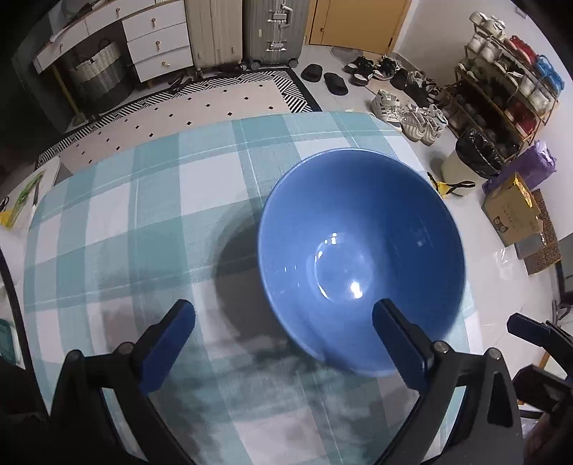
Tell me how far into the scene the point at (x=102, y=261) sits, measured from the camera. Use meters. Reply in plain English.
Its depth is about 0.185 m.

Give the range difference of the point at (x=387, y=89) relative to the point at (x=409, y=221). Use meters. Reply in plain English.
The point at (x=387, y=89) is farther by 0.889 m.

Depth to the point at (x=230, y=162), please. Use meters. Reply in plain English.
About 0.241 m.

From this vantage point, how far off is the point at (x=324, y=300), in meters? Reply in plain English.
The point at (x=324, y=300) sits about 0.179 m away.

